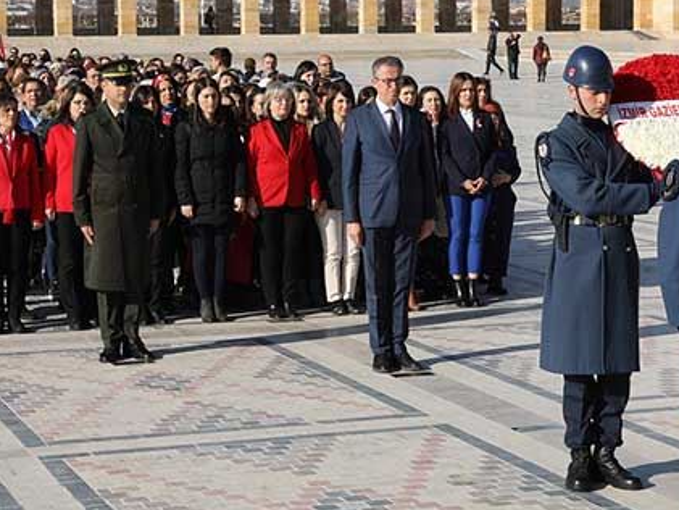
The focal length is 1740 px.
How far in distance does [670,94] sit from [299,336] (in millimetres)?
4374

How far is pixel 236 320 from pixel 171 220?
85cm

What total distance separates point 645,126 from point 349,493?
1.99m

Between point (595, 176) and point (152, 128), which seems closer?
point (595, 176)

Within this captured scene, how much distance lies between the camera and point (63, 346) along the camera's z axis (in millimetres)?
10826

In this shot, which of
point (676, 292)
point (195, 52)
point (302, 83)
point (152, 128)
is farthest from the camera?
point (195, 52)

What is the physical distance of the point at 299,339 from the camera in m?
11.0

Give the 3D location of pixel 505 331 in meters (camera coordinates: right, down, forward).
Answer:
(1.07, 0.49, 11.22)

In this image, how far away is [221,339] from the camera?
1105 cm

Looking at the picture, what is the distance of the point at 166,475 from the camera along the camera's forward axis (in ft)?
25.3

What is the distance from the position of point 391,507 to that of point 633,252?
1483mm

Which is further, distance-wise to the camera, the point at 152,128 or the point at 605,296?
the point at 152,128

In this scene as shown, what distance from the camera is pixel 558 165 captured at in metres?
7.25

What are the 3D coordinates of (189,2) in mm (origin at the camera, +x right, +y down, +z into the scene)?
(-5140, -8655, 59381)

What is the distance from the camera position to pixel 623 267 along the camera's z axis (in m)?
7.35

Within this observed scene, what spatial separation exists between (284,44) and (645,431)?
49.1m

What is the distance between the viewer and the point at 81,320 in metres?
11.4

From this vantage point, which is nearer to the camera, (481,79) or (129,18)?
(481,79)

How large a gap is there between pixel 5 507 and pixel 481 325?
490 centimetres

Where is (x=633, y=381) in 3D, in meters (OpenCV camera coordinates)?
(1.61, 0.70, 9.65)

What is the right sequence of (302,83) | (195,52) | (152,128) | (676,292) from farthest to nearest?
(195,52) > (302,83) > (152,128) > (676,292)

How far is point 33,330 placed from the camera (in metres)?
11.4

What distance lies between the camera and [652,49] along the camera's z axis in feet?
188
